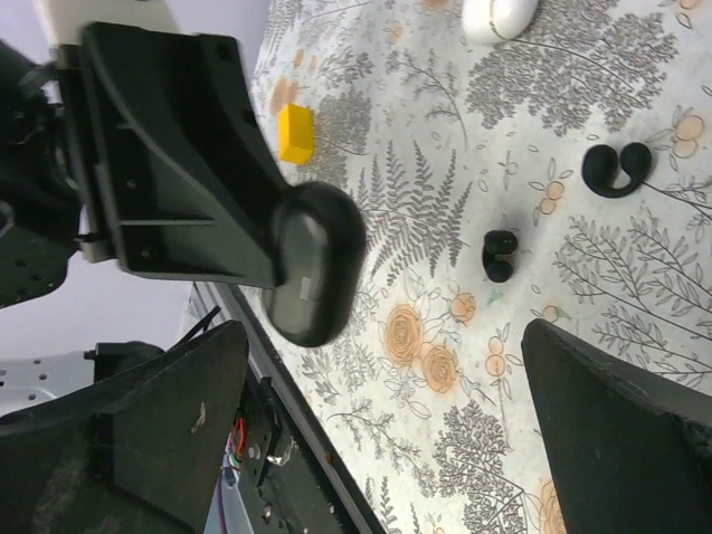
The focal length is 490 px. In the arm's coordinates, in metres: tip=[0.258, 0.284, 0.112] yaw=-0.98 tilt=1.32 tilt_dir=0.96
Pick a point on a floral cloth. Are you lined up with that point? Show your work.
Floral cloth: pixel (693, 272)
Where the gripper would land if lowered straight down: (585, 347)
Offset right in the image ≈ 0.047 m
Offset up in the image ≈ 0.024 m
Image right, in the arm's axes = (cos(yaw), sin(yaw)) = (cos(-0.98), sin(-0.98)) = (0.557, -0.830)
Image up, in the arm's axes = (-sin(yaw), cos(yaw)) = (0.830, 0.557)
Move = offset right × image right + offset up × image up = 0.047 × (0.557, -0.830) + 0.024 × (0.830, 0.557) = (0.046, -0.026) m
Target = tip + move = (0.258, 0.284) + (0.046, -0.026) = (0.304, 0.258) m
Distance to move = √(0.046² + (-0.026)²) = 0.053 m
Lined up (within 0.02 m)? 0.053 ≥ 0.02, so no
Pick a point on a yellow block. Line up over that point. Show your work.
Yellow block: pixel (294, 121)
Where the gripper would land if lowered straight down: (585, 347)
Offset right in the image ≈ -0.260 m
Offset up in the image ≈ 0.231 m
Image right, in the arm's axes = (cos(yaw), sin(yaw)) = (cos(-0.98), sin(-0.98)) = (0.557, -0.830)
Image up, in the arm's axes = (-sin(yaw), cos(yaw)) = (0.830, 0.557)
Move = offset right × image right + offset up × image up = -0.260 × (0.557, -0.830) + 0.231 × (0.830, 0.557) = (0.047, 0.344) m
Target = tip + move = (0.258, 0.284) + (0.047, 0.344) = (0.305, 0.628) m
Distance to move = √(0.047² + 0.344²) = 0.347 m
Lined up before moving (within 0.02 m)? 0.347 ≥ 0.02, so no
